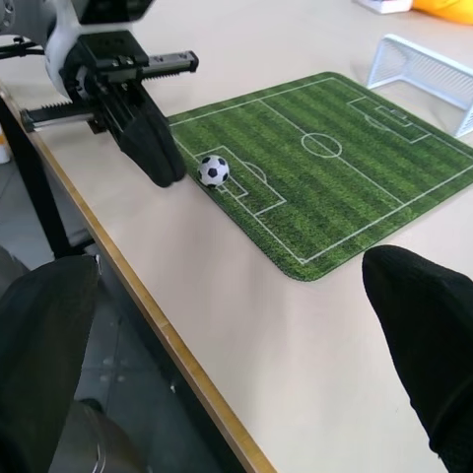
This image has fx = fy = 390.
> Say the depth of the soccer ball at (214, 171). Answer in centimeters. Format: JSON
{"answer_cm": 28.5}
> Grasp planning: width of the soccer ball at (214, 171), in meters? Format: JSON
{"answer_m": 0.022}
